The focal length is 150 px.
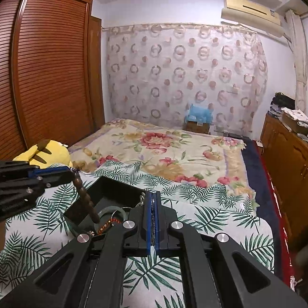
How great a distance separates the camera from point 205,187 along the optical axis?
71.9cm

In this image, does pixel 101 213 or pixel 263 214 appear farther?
pixel 263 214

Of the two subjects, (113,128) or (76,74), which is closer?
(76,74)

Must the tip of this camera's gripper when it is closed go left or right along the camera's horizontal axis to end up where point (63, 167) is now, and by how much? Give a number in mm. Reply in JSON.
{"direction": "left", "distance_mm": 120}

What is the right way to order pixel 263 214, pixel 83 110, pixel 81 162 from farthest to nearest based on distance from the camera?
pixel 83 110 → pixel 81 162 → pixel 263 214

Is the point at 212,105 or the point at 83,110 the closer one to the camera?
the point at 83,110

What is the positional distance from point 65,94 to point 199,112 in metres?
1.632

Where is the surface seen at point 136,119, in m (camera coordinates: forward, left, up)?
(2.275, 0.280, 0.550)

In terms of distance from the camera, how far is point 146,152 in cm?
104.7

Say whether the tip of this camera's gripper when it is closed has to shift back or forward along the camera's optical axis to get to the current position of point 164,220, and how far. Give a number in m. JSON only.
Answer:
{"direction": "back", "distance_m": 0.043}

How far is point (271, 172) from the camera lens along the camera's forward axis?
1.311 meters

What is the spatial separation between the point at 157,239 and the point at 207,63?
6.802 ft

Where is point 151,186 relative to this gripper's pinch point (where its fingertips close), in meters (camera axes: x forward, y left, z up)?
(0.598, 0.012, -0.123)

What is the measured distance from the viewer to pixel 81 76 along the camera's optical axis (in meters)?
1.058

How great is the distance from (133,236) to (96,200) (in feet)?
0.868

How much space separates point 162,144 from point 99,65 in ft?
5.571

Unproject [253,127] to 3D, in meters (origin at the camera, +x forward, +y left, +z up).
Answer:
(1.739, -1.440, 0.405)

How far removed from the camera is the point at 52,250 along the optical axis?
0.189 metres

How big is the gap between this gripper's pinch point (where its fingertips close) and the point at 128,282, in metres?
0.172

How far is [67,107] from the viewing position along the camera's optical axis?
39.48 inches

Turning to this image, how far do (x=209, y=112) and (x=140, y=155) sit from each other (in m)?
1.330

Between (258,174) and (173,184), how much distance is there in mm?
621

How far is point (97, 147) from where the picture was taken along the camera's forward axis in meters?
1.042

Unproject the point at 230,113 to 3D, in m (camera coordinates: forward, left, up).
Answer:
(1.771, -1.062, 0.564)

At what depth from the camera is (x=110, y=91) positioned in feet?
7.025

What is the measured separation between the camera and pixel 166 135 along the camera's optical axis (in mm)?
1279

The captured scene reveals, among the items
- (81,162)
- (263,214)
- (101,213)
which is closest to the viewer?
(101,213)
